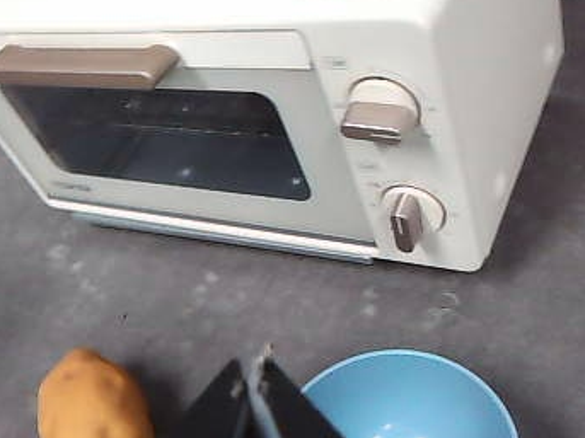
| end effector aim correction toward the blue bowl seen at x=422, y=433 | 9.2cm right, 17.7cm down |
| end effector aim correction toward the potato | 8.8cm left, 18.3cm down |
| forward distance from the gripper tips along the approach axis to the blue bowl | 22.8cm |
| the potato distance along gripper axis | 25.2cm |
